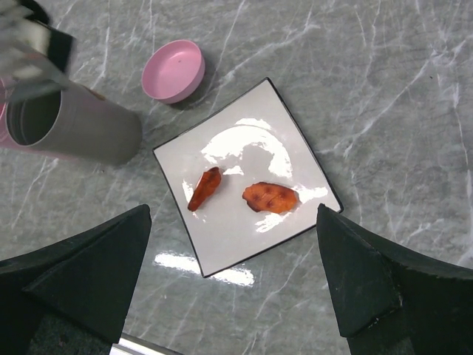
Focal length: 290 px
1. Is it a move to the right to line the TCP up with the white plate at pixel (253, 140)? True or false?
True
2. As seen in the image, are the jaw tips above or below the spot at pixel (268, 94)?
In the image, the jaw tips are below the spot at pixel (268, 94).
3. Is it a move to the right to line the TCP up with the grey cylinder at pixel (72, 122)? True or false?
False
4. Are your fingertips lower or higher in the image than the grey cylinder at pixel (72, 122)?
In the image, the fingertips appear lower than the grey cylinder at pixel (72, 122).
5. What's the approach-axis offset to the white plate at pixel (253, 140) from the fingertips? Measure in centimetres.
Approximately 22.9cm.
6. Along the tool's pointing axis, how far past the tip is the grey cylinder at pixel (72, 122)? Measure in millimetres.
Roughly 210mm ahead of the tips.
